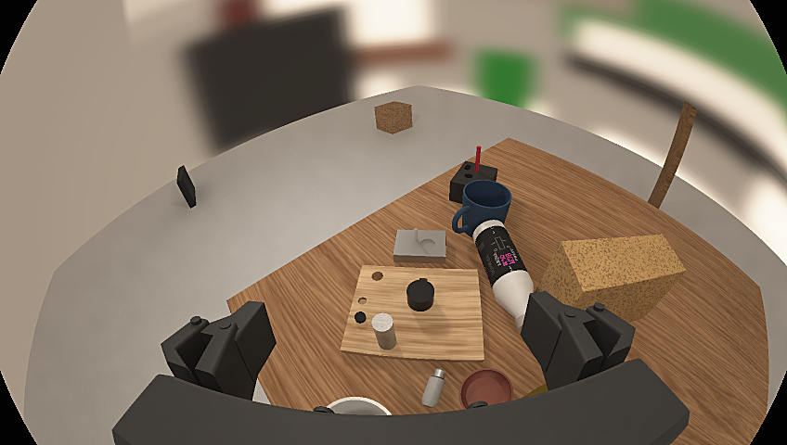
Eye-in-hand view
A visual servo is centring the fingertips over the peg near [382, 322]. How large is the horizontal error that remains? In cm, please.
9.9 cm
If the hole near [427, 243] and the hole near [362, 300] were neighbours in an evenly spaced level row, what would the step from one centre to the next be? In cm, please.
14.8 cm
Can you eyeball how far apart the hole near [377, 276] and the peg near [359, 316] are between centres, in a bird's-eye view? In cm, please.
7.9 cm
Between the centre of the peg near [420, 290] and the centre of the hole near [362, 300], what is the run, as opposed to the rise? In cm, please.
8.6 cm
